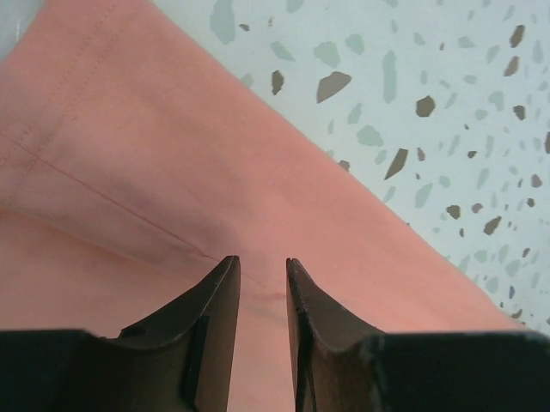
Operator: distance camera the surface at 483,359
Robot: 3.2 cm, roughly.
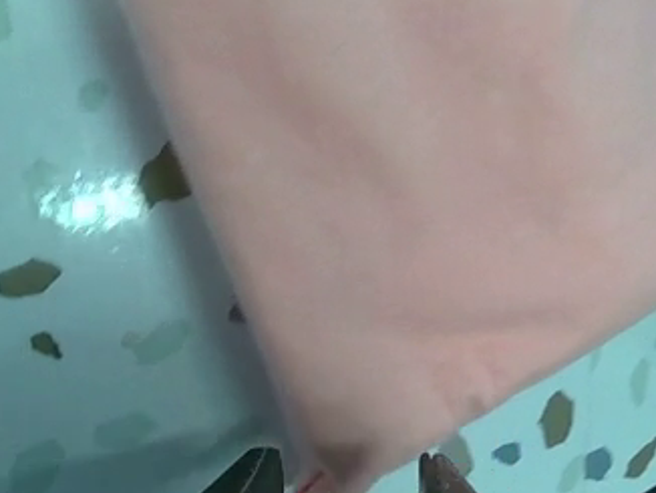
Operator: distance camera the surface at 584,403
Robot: 23.0 cm, roughly.
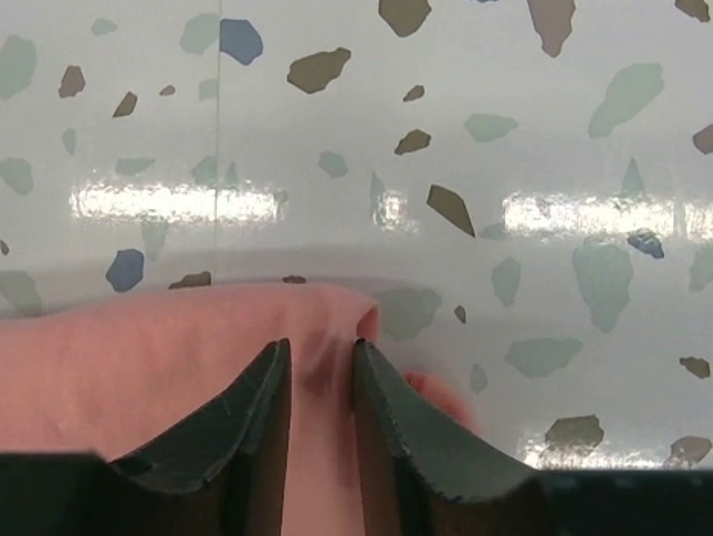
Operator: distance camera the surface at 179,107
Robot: 18.5 cm, roughly.
